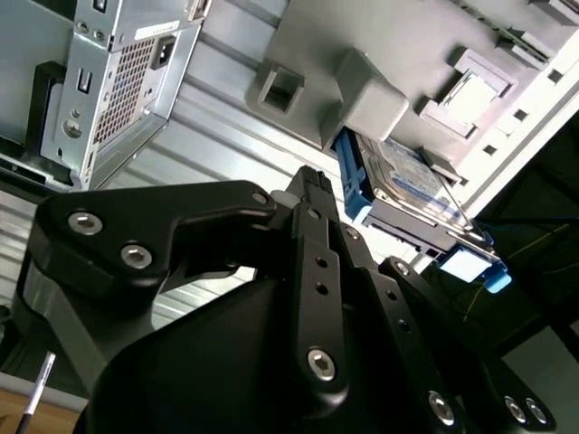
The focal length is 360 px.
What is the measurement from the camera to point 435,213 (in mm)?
233

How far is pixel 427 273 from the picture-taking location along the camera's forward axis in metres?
1.45

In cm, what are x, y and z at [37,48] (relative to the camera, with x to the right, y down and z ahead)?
(-12.1, -8.0, 17.0)

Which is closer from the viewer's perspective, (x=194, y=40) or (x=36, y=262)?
(x=36, y=262)

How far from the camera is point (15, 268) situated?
46.3 cm

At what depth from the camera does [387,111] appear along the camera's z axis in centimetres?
19.3

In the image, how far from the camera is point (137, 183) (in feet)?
1.27

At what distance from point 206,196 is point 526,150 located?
365 millimetres

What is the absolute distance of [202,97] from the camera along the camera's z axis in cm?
33.6

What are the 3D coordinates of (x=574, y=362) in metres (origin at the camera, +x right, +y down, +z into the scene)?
(1.093, 0.562, 1.355)

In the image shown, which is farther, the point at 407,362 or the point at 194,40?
the point at 194,40

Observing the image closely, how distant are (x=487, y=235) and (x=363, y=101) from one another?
0.453 feet

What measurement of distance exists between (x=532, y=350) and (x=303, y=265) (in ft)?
6.20

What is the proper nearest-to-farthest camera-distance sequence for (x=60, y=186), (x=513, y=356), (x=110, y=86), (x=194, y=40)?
(x=110, y=86) < (x=60, y=186) < (x=194, y=40) < (x=513, y=356)

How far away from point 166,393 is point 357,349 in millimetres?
44

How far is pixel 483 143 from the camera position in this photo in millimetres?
349

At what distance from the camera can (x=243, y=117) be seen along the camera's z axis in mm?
346

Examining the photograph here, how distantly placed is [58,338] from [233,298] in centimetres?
3.6

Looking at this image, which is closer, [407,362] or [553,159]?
[407,362]

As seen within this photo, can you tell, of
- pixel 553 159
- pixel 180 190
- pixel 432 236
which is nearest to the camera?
pixel 180 190

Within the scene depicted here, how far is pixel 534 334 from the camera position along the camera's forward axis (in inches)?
60.86

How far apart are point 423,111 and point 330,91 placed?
0.09m

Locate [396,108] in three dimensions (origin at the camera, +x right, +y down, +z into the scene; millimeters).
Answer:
(58, -57, 192)
